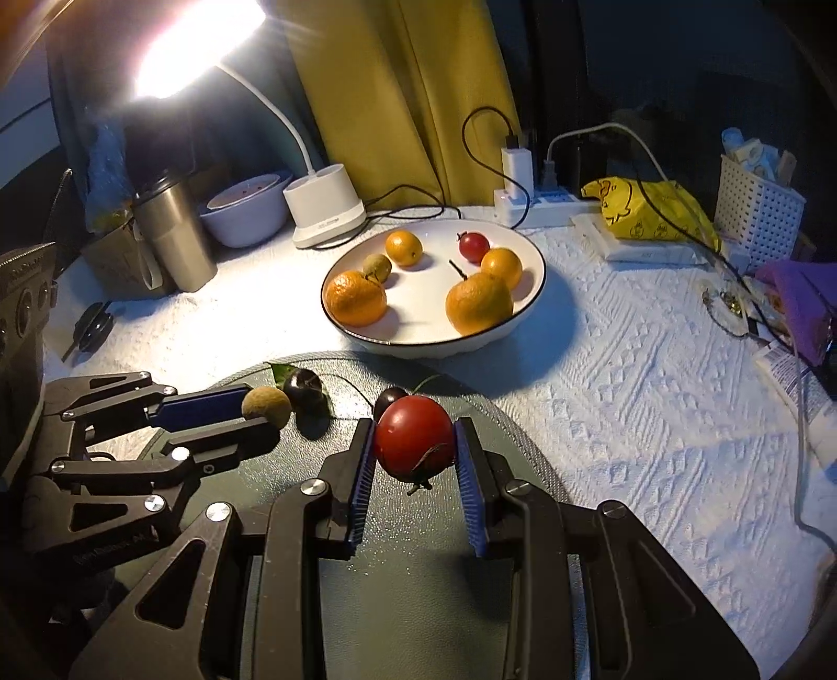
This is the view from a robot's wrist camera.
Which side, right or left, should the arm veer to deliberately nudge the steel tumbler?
Left.

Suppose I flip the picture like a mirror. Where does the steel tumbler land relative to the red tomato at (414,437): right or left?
Right.

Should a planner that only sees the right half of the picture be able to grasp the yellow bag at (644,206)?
Yes.

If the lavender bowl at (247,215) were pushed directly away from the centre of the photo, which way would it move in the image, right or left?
Left.

